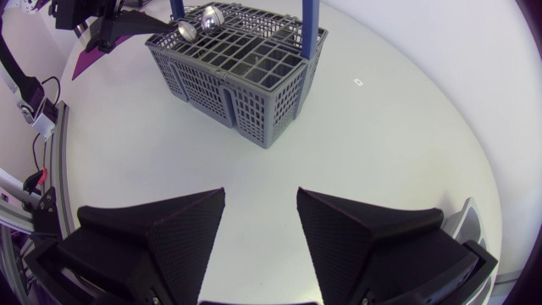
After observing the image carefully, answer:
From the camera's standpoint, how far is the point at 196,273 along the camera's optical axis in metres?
0.076

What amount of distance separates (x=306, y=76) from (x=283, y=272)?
23.3 cm

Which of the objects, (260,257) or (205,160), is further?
(205,160)

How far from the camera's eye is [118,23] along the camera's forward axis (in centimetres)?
15.1

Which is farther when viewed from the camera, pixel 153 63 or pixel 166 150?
pixel 153 63

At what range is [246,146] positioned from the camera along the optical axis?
270 millimetres

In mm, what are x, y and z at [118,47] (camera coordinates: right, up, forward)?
(-466, 305, 431)

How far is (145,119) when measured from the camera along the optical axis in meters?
0.294

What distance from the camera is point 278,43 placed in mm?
192

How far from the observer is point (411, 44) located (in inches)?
14.80

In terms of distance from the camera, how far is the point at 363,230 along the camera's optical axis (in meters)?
0.051

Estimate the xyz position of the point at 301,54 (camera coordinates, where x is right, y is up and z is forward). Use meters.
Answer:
(0.039, 0.090, 0.180)

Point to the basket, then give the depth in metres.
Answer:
[246,76], 0.169 metres

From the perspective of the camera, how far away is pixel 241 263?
0.650 feet

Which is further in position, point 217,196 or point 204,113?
point 204,113

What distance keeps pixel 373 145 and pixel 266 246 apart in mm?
218

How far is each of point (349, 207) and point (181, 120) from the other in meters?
0.283

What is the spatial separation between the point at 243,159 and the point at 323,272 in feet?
0.640
